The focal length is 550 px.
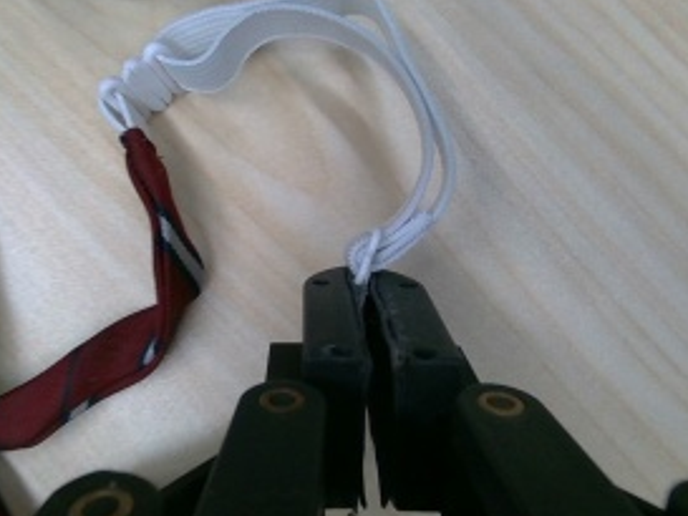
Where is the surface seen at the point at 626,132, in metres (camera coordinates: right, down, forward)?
(0.067, -0.030, 0.136)

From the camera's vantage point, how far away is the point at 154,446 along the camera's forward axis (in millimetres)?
128

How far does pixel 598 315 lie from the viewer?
136mm

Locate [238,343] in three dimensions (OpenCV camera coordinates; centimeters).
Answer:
(-2.6, 2.1, 13.0)

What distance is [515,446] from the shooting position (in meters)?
0.062

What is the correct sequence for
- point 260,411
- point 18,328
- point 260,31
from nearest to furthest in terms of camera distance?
1. point 260,411
2. point 260,31
3. point 18,328

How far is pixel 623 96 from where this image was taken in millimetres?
136

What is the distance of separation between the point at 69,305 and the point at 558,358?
0.119 meters

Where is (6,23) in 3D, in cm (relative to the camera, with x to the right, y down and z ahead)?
(-8.1, -5.6, 12.6)

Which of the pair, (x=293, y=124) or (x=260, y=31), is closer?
(x=260, y=31)

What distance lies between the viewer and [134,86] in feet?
0.393

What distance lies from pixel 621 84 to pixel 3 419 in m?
0.164

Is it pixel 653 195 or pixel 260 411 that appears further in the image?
pixel 653 195

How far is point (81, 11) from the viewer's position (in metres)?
0.128

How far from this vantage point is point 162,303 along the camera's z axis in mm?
118

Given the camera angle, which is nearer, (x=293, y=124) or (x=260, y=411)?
(x=260, y=411)

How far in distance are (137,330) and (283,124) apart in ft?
0.196

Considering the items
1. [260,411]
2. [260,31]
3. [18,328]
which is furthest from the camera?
[18,328]

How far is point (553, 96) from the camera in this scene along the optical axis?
0.444ft

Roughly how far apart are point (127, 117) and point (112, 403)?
0.222ft

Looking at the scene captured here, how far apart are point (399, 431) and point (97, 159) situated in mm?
97

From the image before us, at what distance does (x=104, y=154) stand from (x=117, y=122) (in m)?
0.011

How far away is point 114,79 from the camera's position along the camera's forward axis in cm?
11.4
